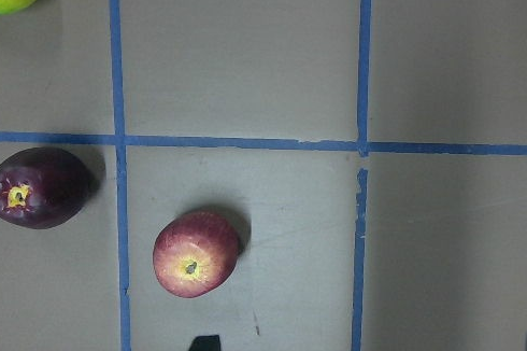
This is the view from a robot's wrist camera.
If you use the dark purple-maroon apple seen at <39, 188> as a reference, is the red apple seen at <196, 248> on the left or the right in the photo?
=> right
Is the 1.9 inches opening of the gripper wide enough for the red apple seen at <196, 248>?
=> no
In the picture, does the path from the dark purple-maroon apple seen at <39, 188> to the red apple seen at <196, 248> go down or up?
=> down
